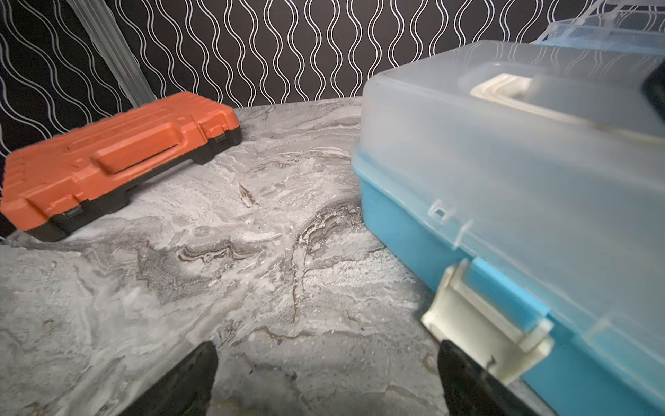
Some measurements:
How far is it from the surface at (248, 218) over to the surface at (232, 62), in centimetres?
41.3 cm
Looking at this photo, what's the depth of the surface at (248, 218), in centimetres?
25.4 cm
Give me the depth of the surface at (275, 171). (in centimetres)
31.3 cm
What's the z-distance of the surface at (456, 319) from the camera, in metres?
0.132 m
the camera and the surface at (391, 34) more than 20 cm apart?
yes
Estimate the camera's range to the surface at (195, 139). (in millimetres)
330 mm
